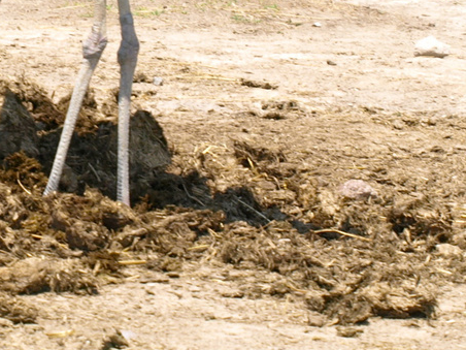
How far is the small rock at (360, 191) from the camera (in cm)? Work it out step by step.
Edge pixels: (337, 192), (377, 192)
Physical span ≈ 16.0 cm
Span in the image = 377 − 337 = 40 px
Focal length ≈ 2220 px
Distance from the camera = focal length × physical span / span in the image = 2220 × 16.0 / 40 = 888.0 cm
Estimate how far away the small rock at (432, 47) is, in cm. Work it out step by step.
Edge pixels: (414, 46), (450, 49)
Physical span ≈ 20.3 cm
Span in the image = √((450 − 414)² + (49 − 46)²) = 36 px
Distance from the camera = focal length × physical span / span in the image = 2220 × 20.3 / 36 = 1251.8 cm
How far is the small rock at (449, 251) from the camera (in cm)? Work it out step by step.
Edge pixels: (435, 251), (462, 251)
Physical span ≈ 9.5 cm
Span in the image = 462 − 435 = 27 px
Distance from the camera = focal length × physical span / span in the image = 2220 × 9.5 / 27 = 781.1 cm
